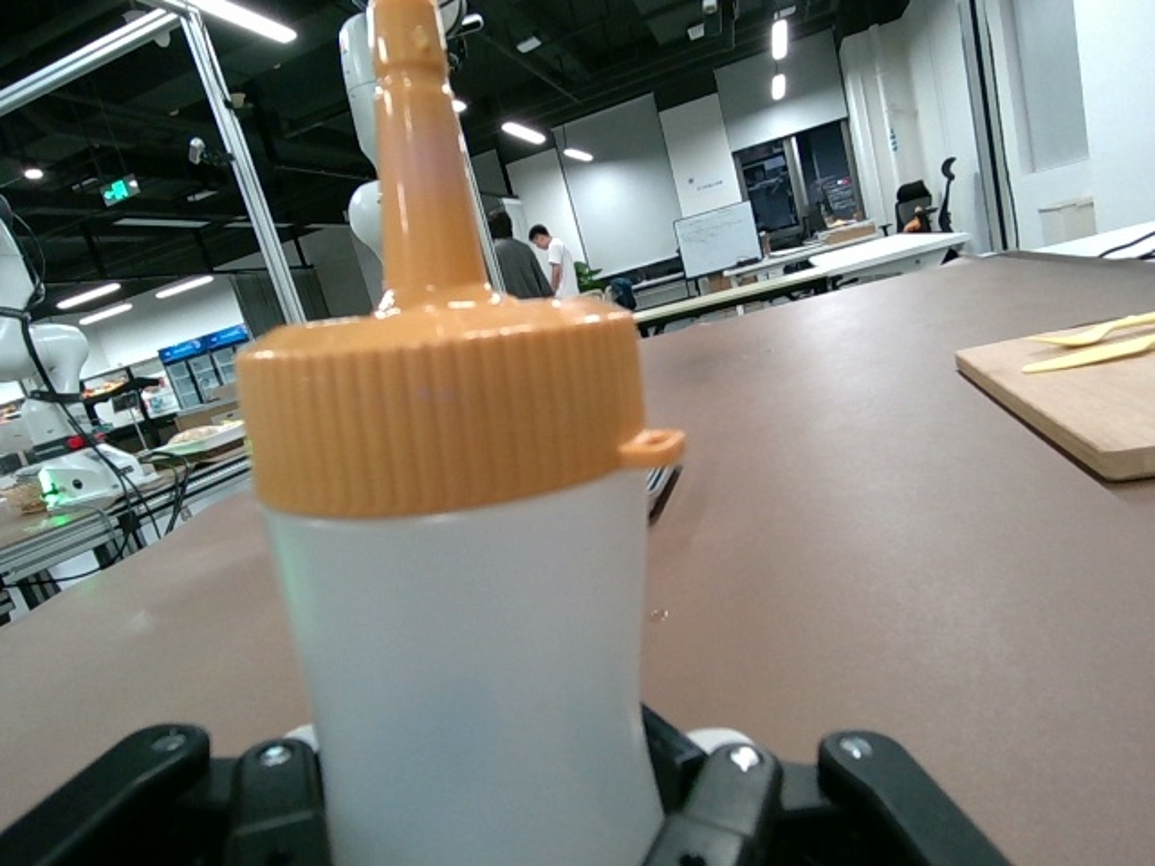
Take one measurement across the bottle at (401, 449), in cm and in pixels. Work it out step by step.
True size ≈ 4.7 cm
Edges: (255, 475), (641, 409)
Size in pixels = sqrt((641 - 255)^2 + (475 - 409)^2) = 392 px
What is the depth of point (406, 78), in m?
0.090
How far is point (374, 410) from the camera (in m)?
0.074
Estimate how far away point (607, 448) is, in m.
0.083
